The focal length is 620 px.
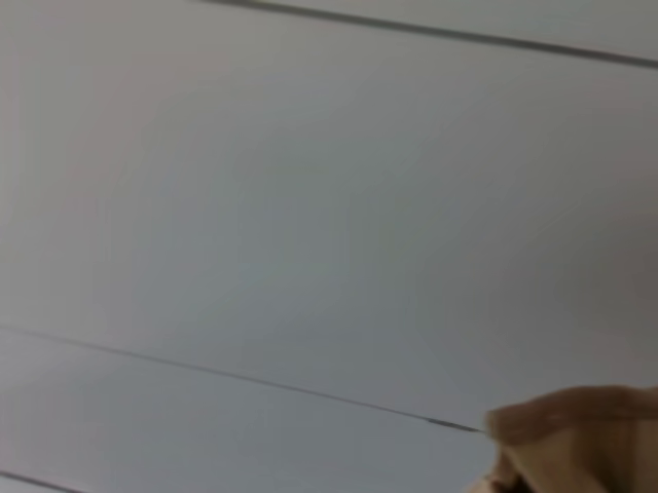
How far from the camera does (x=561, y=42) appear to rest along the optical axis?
379 mm

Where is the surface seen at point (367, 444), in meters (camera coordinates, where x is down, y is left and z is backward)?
(0.217, -0.035, -0.690)

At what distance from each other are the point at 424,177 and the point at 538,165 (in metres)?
0.076

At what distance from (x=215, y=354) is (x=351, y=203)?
0.261 m

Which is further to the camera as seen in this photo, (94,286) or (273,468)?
(273,468)

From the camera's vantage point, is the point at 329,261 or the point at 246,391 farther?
the point at 246,391

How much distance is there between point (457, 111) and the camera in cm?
40.7

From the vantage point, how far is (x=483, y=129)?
410 mm

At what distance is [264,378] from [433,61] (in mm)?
386

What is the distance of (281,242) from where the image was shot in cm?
50.8

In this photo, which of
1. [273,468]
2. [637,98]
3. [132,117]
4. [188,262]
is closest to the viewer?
[637,98]

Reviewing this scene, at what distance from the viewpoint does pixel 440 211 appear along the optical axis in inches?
17.85

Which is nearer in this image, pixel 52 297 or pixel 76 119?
pixel 76 119

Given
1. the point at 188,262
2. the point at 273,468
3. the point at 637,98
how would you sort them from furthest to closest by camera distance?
the point at 273,468 > the point at 188,262 > the point at 637,98

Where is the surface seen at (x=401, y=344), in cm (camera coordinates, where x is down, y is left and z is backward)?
(8.7, -5.9, -56.3)

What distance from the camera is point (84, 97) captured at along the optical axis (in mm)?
458

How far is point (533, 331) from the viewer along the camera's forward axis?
0.515m

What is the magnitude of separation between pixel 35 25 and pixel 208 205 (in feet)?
0.562

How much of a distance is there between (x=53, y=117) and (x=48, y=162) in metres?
0.045

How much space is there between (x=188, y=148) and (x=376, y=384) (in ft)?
0.971

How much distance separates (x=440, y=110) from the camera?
40.9cm

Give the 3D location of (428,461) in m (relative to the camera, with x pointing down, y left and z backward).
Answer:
(0.234, -0.101, -0.686)

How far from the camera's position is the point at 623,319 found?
0.491m
